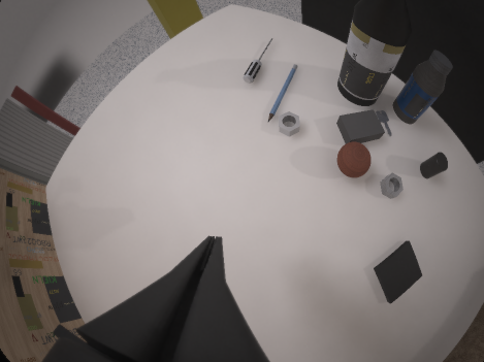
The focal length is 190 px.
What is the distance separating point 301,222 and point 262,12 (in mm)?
465

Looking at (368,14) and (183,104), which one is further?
(183,104)

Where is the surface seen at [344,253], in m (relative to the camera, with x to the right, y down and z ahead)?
(0.112, 0.081, 0.176)

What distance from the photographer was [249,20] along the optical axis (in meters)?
0.32

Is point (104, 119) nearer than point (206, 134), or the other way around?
point (206, 134)

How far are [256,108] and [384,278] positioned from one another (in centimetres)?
27.0

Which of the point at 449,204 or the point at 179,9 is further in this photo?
the point at 179,9

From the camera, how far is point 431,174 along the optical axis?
5.98 inches

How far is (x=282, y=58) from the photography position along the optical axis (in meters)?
0.26

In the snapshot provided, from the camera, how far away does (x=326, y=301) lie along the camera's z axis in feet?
0.54

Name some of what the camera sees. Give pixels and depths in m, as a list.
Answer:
- block (360, 127): 0.188 m
- key (384, 119): 0.198 m
- ball (354, 160): 0.163 m
- tile (399, 271): 0.145 m
- pencil (282, 92): 0.235 m
- bottle (375, 42): 0.115 m

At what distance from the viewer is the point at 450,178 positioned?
0.504ft

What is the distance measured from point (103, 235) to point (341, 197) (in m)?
0.36

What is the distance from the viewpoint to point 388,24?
0.09 meters

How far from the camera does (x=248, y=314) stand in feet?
0.59

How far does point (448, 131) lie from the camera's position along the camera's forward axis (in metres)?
0.17

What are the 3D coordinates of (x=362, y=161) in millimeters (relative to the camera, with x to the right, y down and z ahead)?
(121, -19, 160)

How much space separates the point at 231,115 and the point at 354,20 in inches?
7.90
